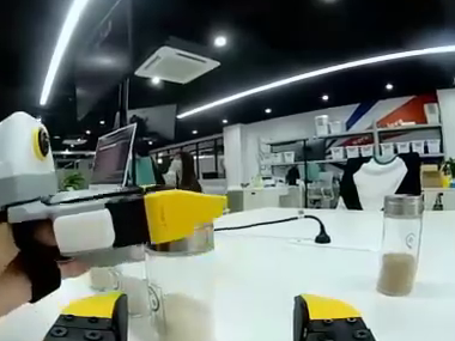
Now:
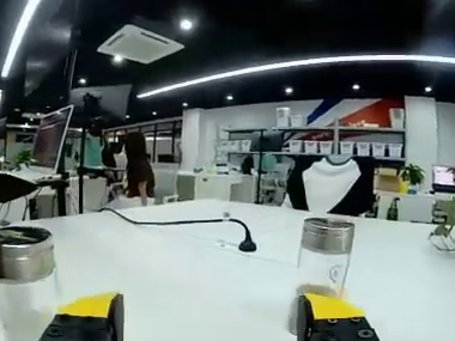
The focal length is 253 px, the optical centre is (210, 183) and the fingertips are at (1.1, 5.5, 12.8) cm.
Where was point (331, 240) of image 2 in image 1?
[406, 207]
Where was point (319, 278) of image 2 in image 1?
[397, 246]
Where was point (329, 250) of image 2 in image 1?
[406, 216]
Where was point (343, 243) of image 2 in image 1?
[416, 208]
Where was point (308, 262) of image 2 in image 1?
[388, 232]
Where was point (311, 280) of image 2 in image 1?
[392, 249]
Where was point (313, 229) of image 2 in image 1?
[394, 200]
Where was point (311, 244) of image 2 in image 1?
[392, 212]
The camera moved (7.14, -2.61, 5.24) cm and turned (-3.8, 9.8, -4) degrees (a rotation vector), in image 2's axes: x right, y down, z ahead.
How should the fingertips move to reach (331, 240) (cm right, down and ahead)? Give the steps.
Match in image 1: (406, 207)
Lens distortion: too large to triangulate
Depth by eye ≈ 20.6 cm
Right of the camera ≈ 10.9 cm
Down from the camera ≈ 5.2 cm
From the fingertips = (right, down, depth) - fingertips = (10.9, 5.2, 20.6) - (1.1, 5.5, 12.8) = (9.8, -0.3, 7.8) cm
Would closing now pinch that exact spot? no
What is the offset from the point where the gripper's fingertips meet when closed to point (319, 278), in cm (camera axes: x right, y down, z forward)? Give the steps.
Match in image 1: (397, 246)
Lens distortion: too large to triangulate
Depth by eye ≈ 21.2 cm
Right of the camera ≈ 10.3 cm
Down from the camera ≈ 9.0 cm
From the fingertips = (right, down, depth) - fingertips = (10.3, 9.0, 21.2) - (1.1, 5.5, 12.8) = (9.2, 3.5, 8.4) cm
Would closing now pinch that exact spot? no
